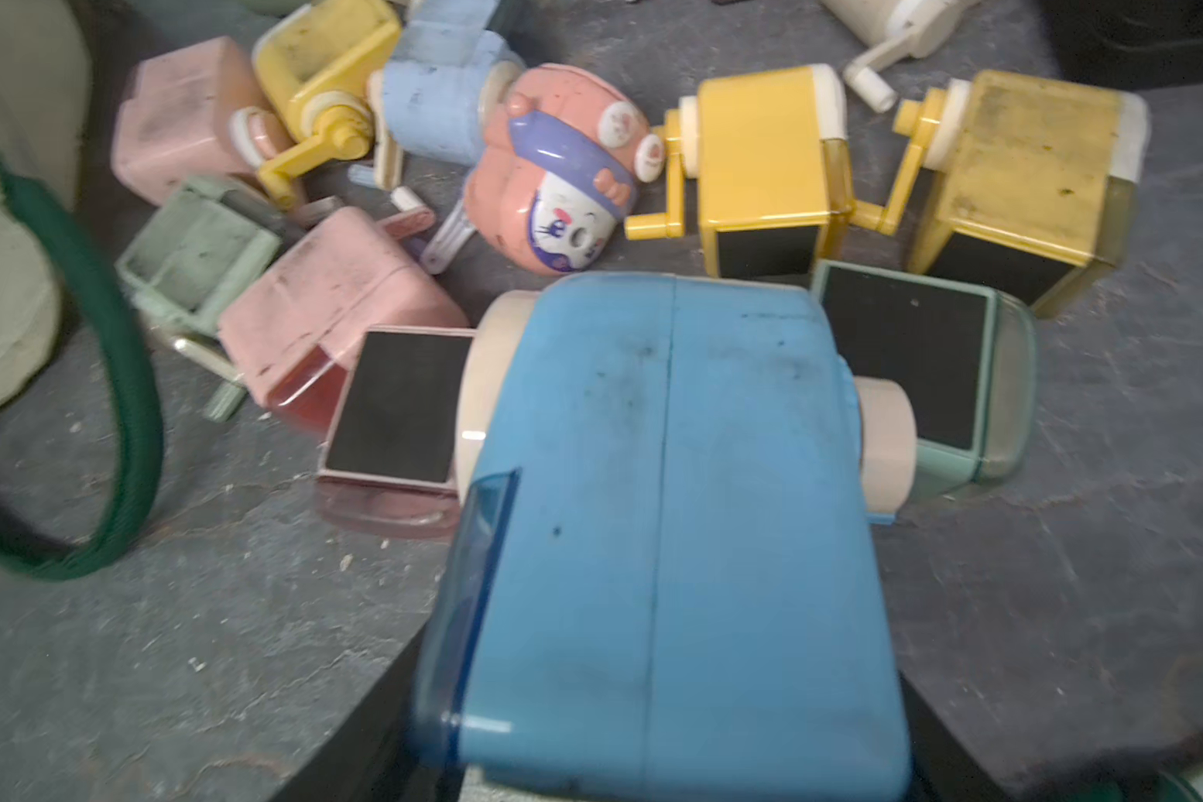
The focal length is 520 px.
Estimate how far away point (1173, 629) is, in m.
0.18
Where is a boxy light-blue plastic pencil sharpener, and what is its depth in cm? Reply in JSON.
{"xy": [655, 658], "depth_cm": 6.0}
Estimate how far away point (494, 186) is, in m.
0.22
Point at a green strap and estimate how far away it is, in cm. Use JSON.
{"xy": [124, 522], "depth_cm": 23.6}
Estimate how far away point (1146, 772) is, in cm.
16.7
